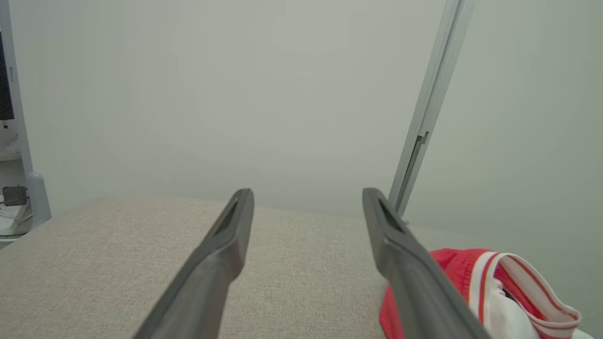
1. Distance of point (490, 117) relative to point (306, 171), in inches? No need to be exact.
20
2. What's the range from the camera to point (451, 169), in inches? No need to be exact.
29
3. Which has the larger distance to the camera, point (554, 322) or point (520, 57)?
point (520, 57)
4. Taking depth into account, what's the distance between point (321, 4) and point (451, 169), in inches? No need to be exact.
21
5. I need the actual distance from point (554, 322) to point (135, 224), not the on-screen one. In inches, please. No need to be exact.
18
6. Which of point (306, 171) and point (321, 4) is at the front, depth-wise?
point (321, 4)
